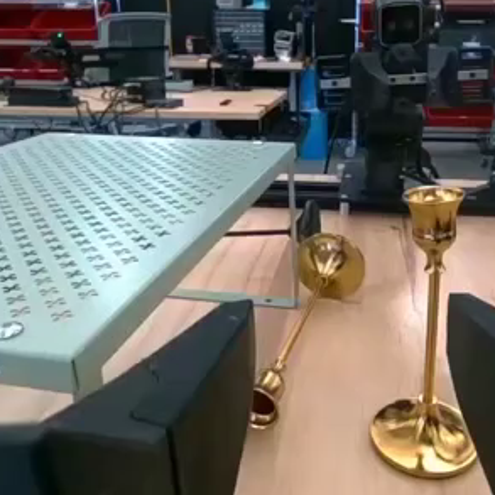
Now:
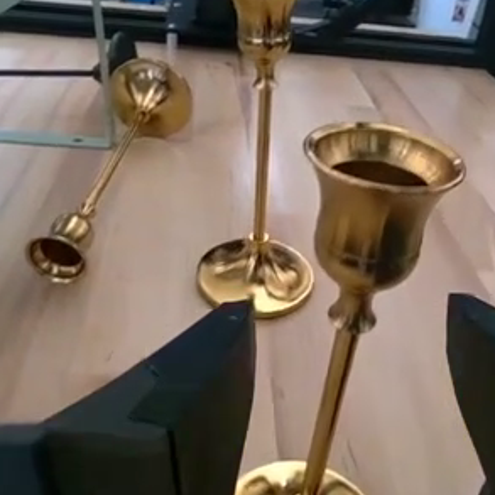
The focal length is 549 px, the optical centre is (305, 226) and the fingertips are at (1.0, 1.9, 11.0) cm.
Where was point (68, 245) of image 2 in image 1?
[265, 396]
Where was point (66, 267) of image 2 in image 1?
[262, 415]
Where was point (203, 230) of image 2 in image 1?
[376, 388]
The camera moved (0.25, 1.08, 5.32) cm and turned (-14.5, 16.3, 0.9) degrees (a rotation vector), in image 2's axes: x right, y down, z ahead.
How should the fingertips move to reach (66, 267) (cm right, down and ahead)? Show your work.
Same point in image 1: (262, 415)
Lens distortion: small
Without the rotation = (262, 415) rotated by (14.5, -16.3, -0.9) degrees = (105, 277)
Parallax in x = 105 - 66 = 39 px
Pixels from centre = 105 - 305 = -200 px
Depth = (focal length × move right - pixels from centre × move ahead) / parallax = (549 × 0.25 - (-200) × 5.32) / 39 = (137.25 - (-1064)) / 39 = 1201.25 / 39 = 30.8 cm
Right of the camera = (x - centre x) × depth / focal length = (66 - 305) × 30.8 / 549 = -13.4 cm
Down from the camera = (y - centre y) × depth / focal length = (267 - 226) × 30.8 / 549 = 2.3 cm
From the fingertips = (right, down, depth) - fingertips = (-13.4, 2.3, 30.8) - (1.0, 1.9, 11.0) = (-14.4, 0.4, 19.8) cm
Would closing now pinch that exact spot? no
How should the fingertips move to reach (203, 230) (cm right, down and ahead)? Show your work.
Same point in image 1: (376, 388)
Lens distortion: small
Without the rotation = (376, 388) rotated by (14.5, -16.3, -0.9) degrees = (220, 244)
Parallax in x = 220 - 203 = 17 px
Pixels from centre = 220 - 305 = -85 px
Depth = (focal length × move right - pixels from centre × move ahead) / parallax = (549 × 0.25 - (-85) × 5.32) / 17 = (137.25 - (-452.2)) / 17 = 589.45 / 17 = 34.7 cm
Right of the camera = (x - centre x) × depth / focal length = (203 - 305) × 34.7 / 549 = -6.4 cm
Down from the camera = (y - centre y) × depth / focal length = (230 - 226) × 34.7 / 549 = 0.3 cm
From the fingertips = (right, down, depth) - fingertips = (-6.4, 0.3, 34.7) - (1.0, 1.9, 11.0) = (-7.4, -1.6, 23.7) cm
Would closing now pinch that exact spot? no
